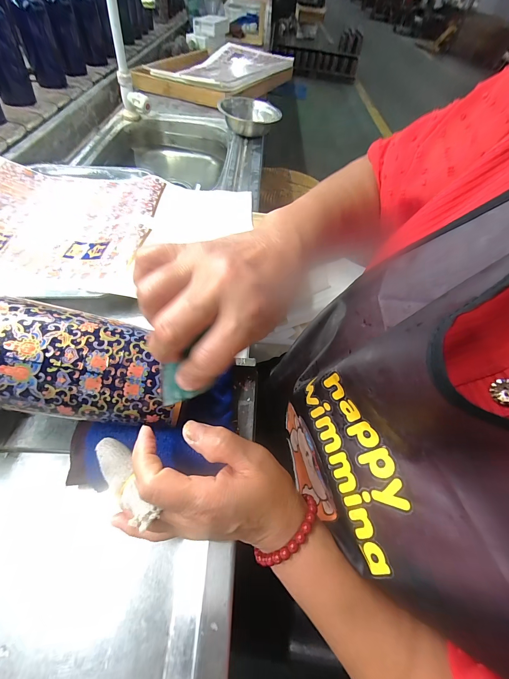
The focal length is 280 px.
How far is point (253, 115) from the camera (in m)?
0.75
